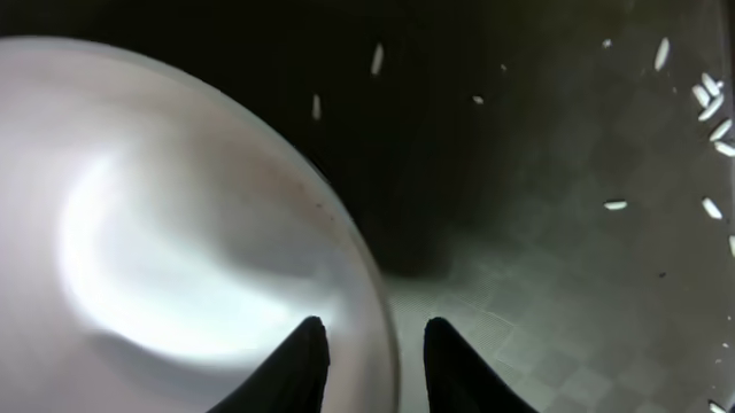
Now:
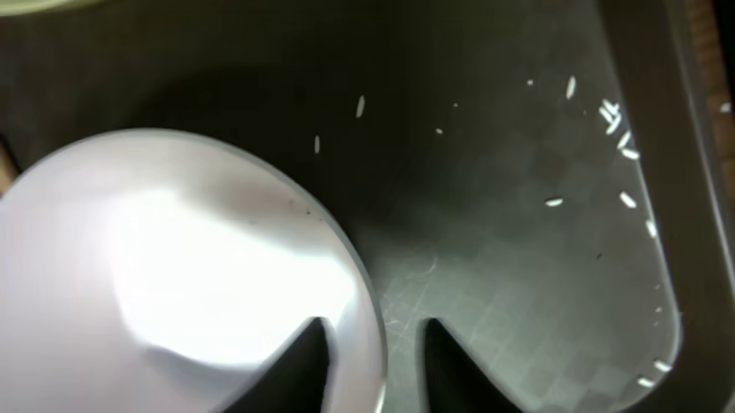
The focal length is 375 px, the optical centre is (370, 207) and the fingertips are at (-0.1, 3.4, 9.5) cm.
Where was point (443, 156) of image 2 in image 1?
[480, 134]
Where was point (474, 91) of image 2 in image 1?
[533, 49]
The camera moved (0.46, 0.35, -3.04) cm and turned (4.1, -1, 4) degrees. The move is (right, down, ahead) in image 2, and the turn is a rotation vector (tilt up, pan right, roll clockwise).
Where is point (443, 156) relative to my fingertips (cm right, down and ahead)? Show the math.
In image 1: (480, 134)
Lens distortion: small
With the camera's turn undone = (480, 134) rotated by (-4.1, 1, -4) degrees = (481, 154)
Shift in x = 481 − 443 = 38 px
Pixels from centre = 481 − 370 = 111 px
Depth = (focal length × move right − pixels from centre × move ahead) ÷ shift = (375 × 0.46 − 111 × (-3.04)) ÷ 38 = (172.5 − (-337.44)) ÷ 38 = 509.94 ÷ 38 = 13.4 cm
Right of the camera = (x − centre x) × depth ÷ focal length = (443 − 370) × 13.4 ÷ 375 = 2.6 cm
Down from the camera = (y − centre y) × depth ÷ focal length = (156 − 207) × 13.4 ÷ 375 = -1.8 cm
Offset = (right, down, depth) − fingertips = (2.6, -1.8, 13.4) − (-0.1, 3.4, 9.5) = (2.7, -5.2, 3.9) cm
Between the fingers? no
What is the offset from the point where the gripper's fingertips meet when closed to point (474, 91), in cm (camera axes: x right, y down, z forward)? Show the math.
In image 1: (533, 49)
Lens distortion: small
With the camera's turn undone = (533, 49) rotated by (-4.1, 1, -4) degrees = (526, 68)
Shift in x = 526 − 474 = 52 px
Pixels from centre = 526 − 370 = 156 px
Depth = (focal length × move right − pixels from centre × move ahead) ÷ shift = (375 × 0.46 − 156 × (-3.04)) ÷ 52 = (172.5 − (-474.24)) ÷ 52 = 646.74 ÷ 52 = 12.4 cm
Right of the camera = (x − centre x) × depth ÷ focal length = (474 − 370) × 12.4 ÷ 375 = 3.4 cm
Down from the camera = (y − centre y) × depth ÷ focal length = (91 − 207) × 12.4 ÷ 375 = -3.8 cm
Offset = (right, down, depth) − fingertips = (3.4, -3.8, 12.4) − (-0.1, 3.4, 9.5) = (3.5, -7.2, 2.9) cm
Between the fingers? no
